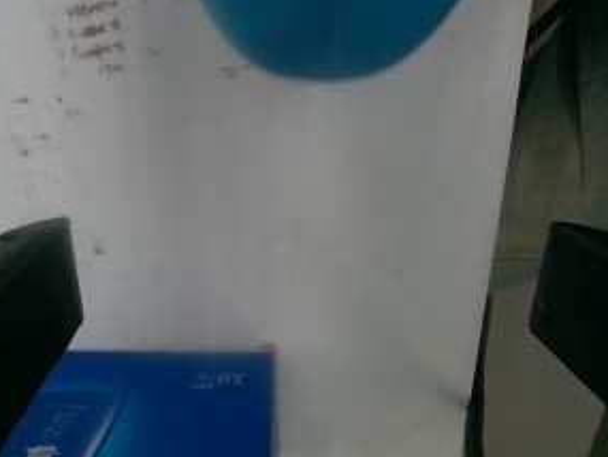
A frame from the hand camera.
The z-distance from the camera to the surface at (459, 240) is 30.4 centimetres.
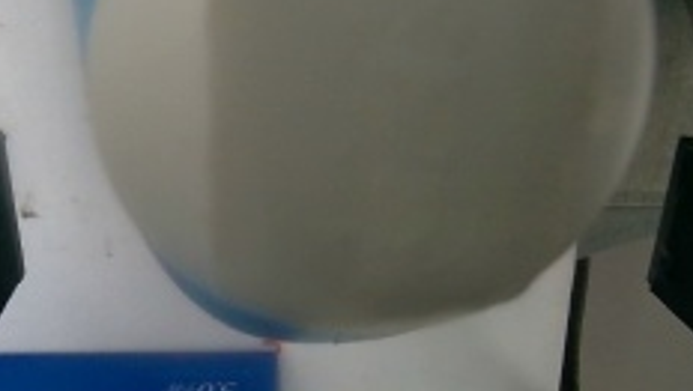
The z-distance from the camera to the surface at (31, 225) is 29.3 centimetres.
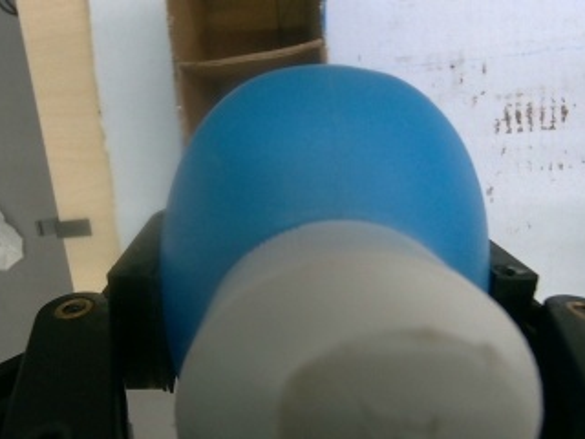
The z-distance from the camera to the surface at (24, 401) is 6.0 centimetres.
